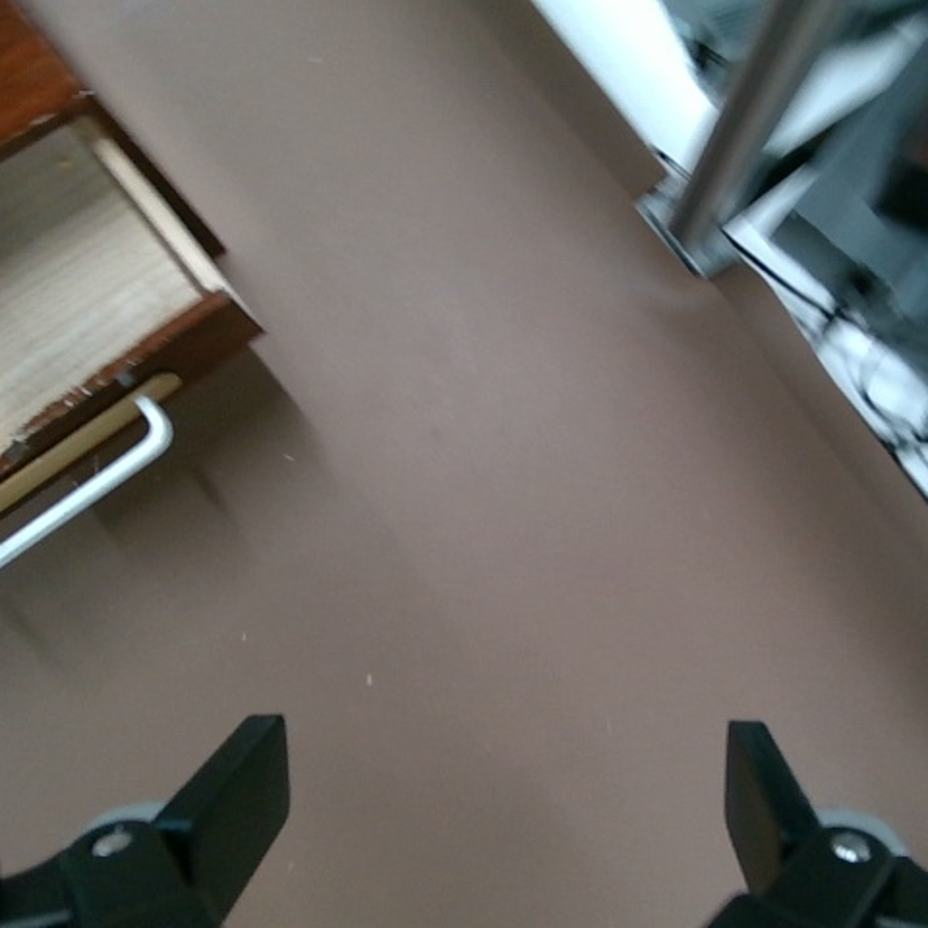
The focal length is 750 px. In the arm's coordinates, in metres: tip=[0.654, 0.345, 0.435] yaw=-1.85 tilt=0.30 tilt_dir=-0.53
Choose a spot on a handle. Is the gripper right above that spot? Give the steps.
Handle: at (58, 505)
Spot straight below the gripper: (505, 637)
Offset right in the image ≈ -0.277 m
Offset up in the image ≈ 0.091 m
Image right, in the arm's axes = (cos(yaw), sin(yaw)) = (cos(-1.85), sin(-1.85)) = (-0.276, -0.961)
Image up, in the arm's axes = (-sin(yaw), cos(yaw)) = (0.961, -0.276)
Move = offset right · image right + offset up · image up = -0.277 · (-0.276, -0.961) + 0.091 · (0.961, -0.276) = (0.164, 0.241) m
Target = tip + move = (0.654, 0.345) + (0.164, 0.241) = (0.818, 0.586) m
Distance to move = √(0.164² + 0.241²) = 0.292 m
Lined up (within 0.02 m)? 0.292 ≥ 0.02, so no
